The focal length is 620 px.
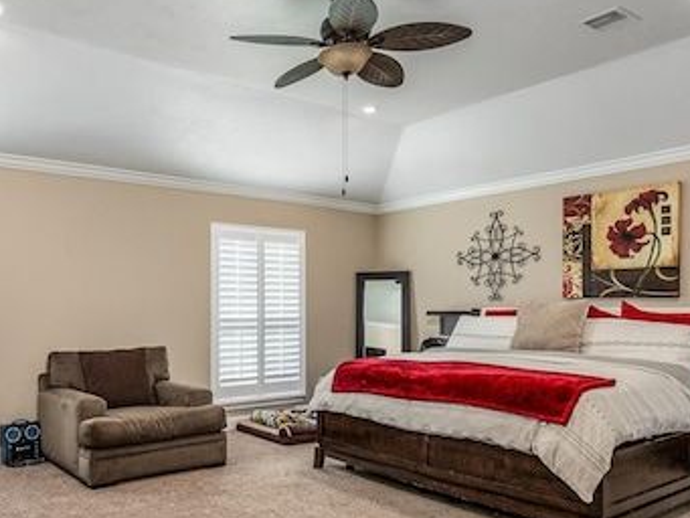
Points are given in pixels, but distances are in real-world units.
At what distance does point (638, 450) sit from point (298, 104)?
3468mm

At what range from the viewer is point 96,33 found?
146 inches

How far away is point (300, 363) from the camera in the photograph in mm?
6610

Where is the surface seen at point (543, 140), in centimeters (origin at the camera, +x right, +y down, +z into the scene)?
(164, -98, 565)

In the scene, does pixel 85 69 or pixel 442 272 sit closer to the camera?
pixel 85 69

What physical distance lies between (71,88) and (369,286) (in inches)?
158

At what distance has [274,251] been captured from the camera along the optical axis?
6.41 meters

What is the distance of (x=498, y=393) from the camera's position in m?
3.56

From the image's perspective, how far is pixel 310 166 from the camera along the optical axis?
6.13 metres

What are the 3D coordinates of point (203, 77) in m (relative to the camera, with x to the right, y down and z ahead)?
(-1.05, -1.32, 4.52)

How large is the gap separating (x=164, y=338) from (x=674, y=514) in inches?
158

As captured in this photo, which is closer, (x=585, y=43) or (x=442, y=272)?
(x=585, y=43)

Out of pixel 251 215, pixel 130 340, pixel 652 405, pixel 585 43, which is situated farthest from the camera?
pixel 251 215

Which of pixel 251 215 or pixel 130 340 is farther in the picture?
pixel 251 215

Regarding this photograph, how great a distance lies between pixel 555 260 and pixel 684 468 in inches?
96.3

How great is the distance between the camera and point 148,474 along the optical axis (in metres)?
4.05

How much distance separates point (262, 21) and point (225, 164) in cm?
214

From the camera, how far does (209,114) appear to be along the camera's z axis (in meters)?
4.94

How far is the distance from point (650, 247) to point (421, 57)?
2520mm

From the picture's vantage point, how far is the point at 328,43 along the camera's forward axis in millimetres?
3228

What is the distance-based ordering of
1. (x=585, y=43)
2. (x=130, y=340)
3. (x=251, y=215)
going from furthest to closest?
(x=251, y=215)
(x=130, y=340)
(x=585, y=43)

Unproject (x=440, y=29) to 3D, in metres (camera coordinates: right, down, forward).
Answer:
(0.42, -1.05, 3.05)

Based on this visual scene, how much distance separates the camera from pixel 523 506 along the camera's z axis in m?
3.42
